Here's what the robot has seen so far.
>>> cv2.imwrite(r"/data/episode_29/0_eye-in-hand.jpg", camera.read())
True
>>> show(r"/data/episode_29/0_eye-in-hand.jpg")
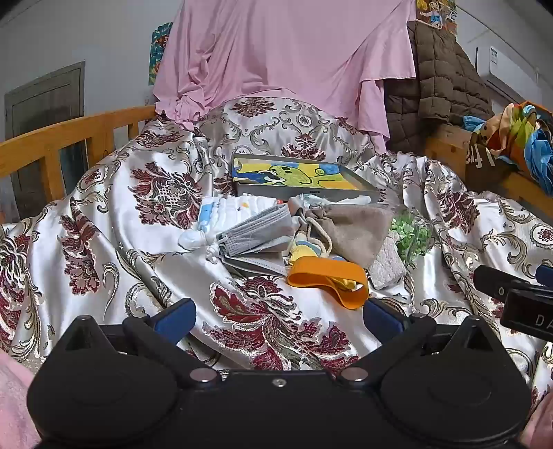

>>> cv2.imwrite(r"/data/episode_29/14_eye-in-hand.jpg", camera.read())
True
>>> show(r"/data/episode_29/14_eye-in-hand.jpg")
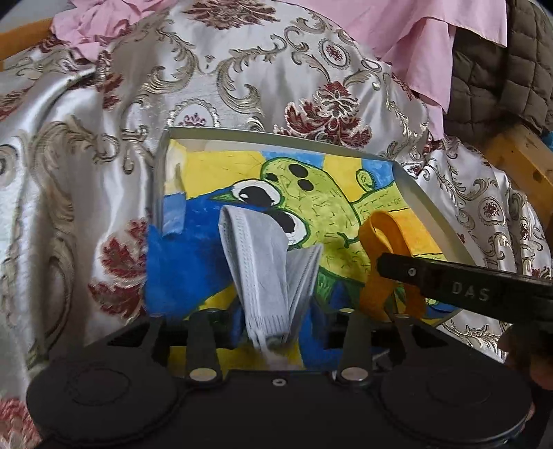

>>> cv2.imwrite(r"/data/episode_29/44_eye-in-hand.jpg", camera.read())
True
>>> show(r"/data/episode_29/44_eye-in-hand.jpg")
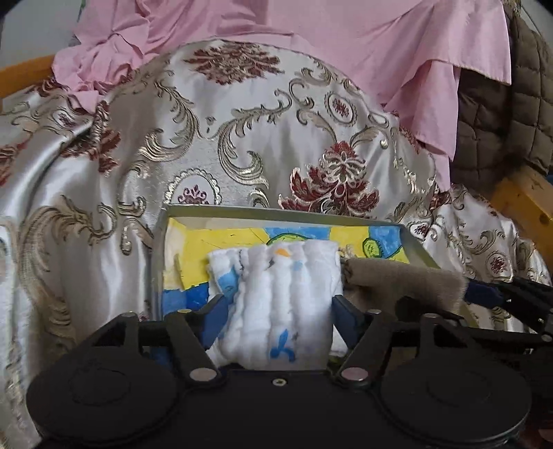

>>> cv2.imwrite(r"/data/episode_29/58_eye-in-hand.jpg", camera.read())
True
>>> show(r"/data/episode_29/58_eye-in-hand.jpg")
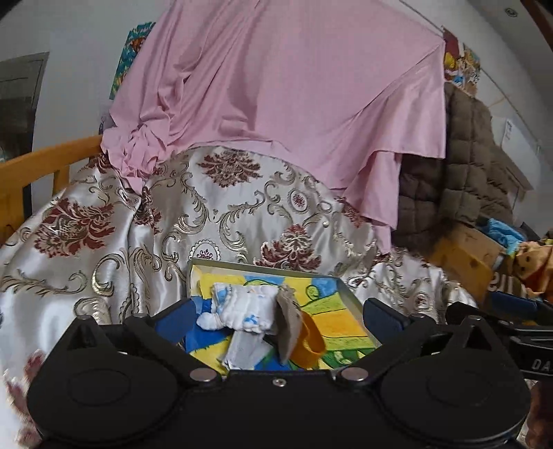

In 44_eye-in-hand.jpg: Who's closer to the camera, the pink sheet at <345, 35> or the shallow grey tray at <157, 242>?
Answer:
The nearer one is the shallow grey tray.
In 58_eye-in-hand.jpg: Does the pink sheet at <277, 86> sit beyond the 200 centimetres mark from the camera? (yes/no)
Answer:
No
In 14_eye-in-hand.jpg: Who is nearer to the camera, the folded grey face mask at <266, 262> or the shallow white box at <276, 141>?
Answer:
Should be the folded grey face mask.
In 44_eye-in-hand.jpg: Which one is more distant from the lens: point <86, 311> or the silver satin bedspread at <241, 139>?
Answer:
The silver satin bedspread at <241, 139> is the more distant one.
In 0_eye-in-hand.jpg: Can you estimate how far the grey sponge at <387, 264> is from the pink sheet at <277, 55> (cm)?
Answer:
My estimate is 116.3 centimetres.
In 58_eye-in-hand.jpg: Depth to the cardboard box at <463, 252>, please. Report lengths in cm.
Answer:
It's 65.7 centimetres away.
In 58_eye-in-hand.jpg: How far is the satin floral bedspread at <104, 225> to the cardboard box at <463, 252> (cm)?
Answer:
Somewhere around 91.1 centimetres.
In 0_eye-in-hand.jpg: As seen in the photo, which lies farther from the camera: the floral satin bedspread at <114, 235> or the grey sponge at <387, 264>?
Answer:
The grey sponge, I'd say.
